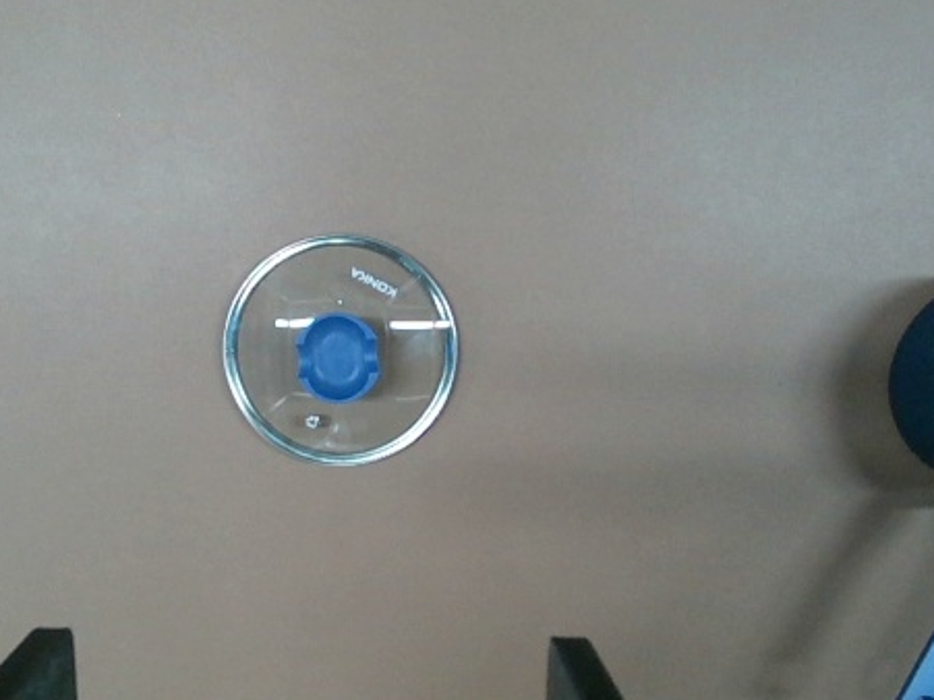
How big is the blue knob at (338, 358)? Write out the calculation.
Real span ≈ 6.1 cm
Edges: (335, 313), (341, 402)
Span in pixels = sqrt((341 - 335)^2 + (402 - 313)^2) = 89 px
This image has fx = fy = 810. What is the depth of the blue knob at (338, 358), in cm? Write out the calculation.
Distance from the camera = focal length * real span / span in pixels = 810 * 6.1 / 89 = 55.5 cm
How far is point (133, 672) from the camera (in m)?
0.64
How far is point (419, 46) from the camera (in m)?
0.57
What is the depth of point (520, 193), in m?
0.58
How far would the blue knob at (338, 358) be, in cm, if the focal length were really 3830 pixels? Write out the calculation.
Distance from the camera = focal length * real span / span in pixels = 3830 * 6.1 / 89 = 262.5 cm
